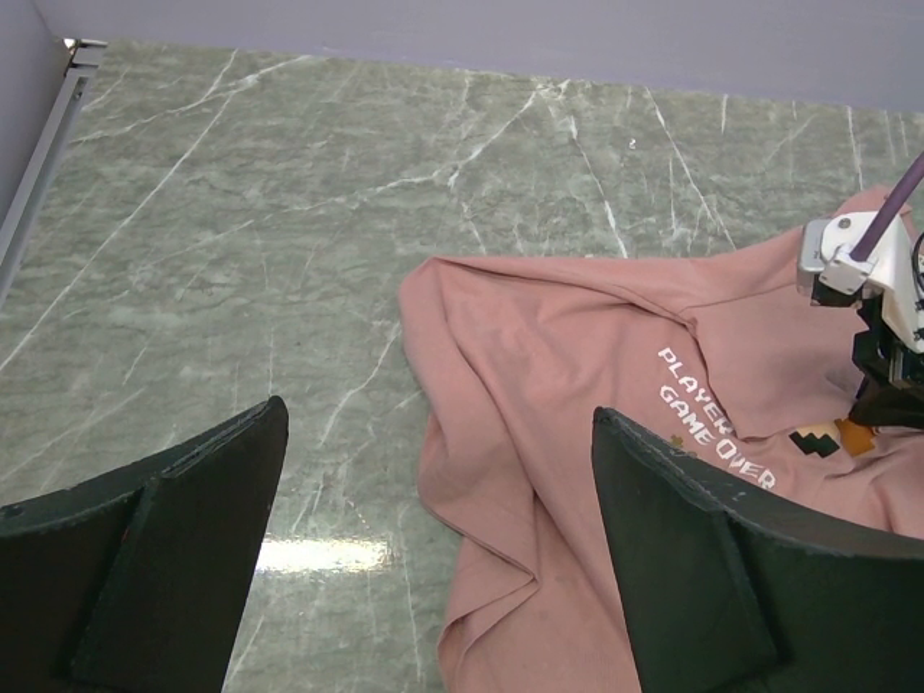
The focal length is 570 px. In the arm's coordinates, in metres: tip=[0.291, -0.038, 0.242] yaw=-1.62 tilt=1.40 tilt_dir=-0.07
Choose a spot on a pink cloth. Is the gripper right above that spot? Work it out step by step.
Pink cloth: at (708, 350)
Spot straight below the gripper: (398, 563)
Offset right in the image ≈ 0.232 m
Offset up in the image ≈ 0.167 m
Image right, in the arm's axes = (cos(yaw), sin(yaw)) = (cos(-1.62), sin(-1.62)) = (-0.049, -0.999)
Image up, in the arm's axes = (-sin(yaw), cos(yaw)) = (0.999, -0.049)
Move = offset right * image right + offset up * image up = 0.232 * (-0.049, -0.999) + 0.167 * (0.999, -0.049) = (0.155, -0.240) m
New position = tip + move = (0.291, -0.038) + (0.155, -0.240) = (0.446, -0.278) m
Length of the move = sqrt(0.155^2 + (-0.240)^2) = 0.286 m
Lined up (within 0.02 m)? 0.286 >= 0.02, so no
